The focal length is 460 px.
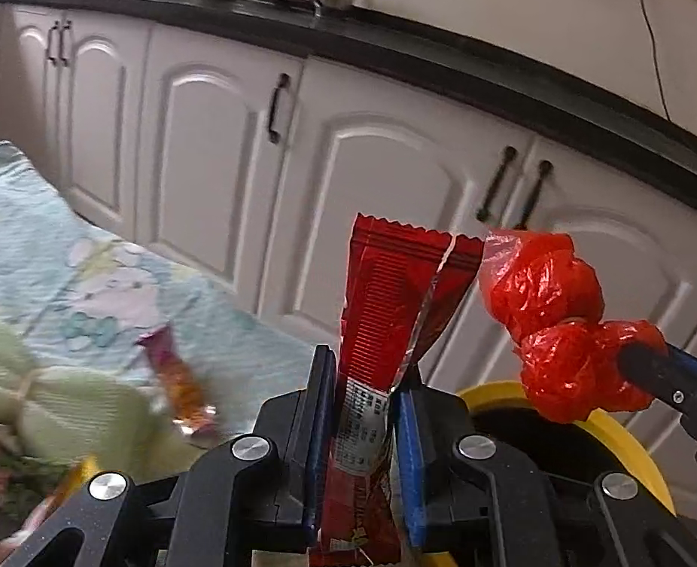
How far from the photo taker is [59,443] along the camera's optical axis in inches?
7.52

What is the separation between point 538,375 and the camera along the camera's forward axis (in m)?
0.19

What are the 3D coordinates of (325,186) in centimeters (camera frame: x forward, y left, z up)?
(81.0, 4.1, 17.2)

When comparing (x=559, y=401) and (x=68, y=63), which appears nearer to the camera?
(x=559, y=401)

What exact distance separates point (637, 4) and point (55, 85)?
1.58 metres

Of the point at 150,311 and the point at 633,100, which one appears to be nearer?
the point at 150,311

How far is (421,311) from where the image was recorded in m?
0.10

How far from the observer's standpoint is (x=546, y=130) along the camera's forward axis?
59.4 cm

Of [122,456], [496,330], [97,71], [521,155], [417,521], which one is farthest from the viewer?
[97,71]

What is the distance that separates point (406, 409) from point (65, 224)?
404mm

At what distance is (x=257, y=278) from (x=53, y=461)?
0.81m

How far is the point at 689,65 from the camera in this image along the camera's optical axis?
831mm

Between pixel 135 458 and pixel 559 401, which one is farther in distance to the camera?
pixel 135 458

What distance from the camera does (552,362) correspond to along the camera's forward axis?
19.1 cm

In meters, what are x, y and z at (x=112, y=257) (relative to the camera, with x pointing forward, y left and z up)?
(0.365, 0.204, 0.019)

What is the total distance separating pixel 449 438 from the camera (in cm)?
8.5

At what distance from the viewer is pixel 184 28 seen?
30.53 inches

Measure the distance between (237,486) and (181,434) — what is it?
0.21 metres

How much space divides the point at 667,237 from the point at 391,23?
3.037ft

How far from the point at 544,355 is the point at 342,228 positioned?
0.66 meters

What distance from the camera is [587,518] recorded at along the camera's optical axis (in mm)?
63

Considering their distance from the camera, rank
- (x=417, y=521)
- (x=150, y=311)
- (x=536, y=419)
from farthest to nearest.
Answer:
(x=536, y=419), (x=150, y=311), (x=417, y=521)

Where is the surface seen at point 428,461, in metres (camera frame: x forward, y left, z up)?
(0.078, -0.014, -0.032)
